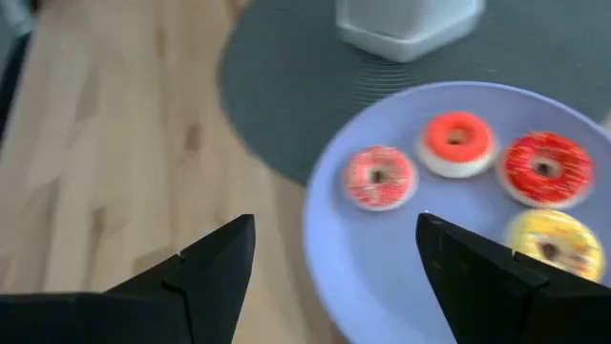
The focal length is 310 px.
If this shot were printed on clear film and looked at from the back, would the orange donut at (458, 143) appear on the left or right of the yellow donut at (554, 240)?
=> right
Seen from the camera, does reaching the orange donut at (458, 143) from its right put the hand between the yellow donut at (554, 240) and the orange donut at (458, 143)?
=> yes
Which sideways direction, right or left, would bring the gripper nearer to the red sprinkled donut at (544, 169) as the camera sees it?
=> right
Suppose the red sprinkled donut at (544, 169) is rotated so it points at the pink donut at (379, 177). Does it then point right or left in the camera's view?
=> left
